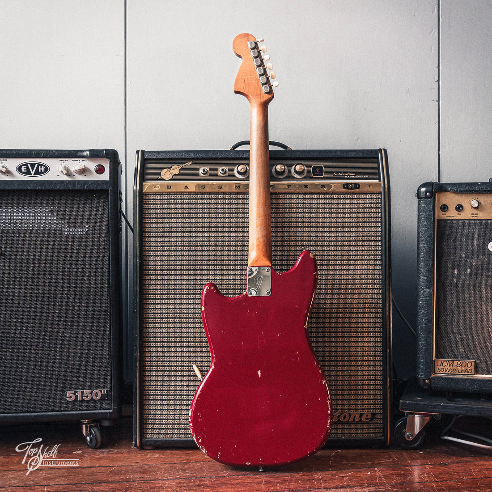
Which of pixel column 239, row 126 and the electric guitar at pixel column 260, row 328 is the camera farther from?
pixel column 239, row 126
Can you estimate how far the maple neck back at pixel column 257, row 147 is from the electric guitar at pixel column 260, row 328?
approx. 0.43 meters
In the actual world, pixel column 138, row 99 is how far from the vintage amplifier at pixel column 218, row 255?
approx. 0.61 meters
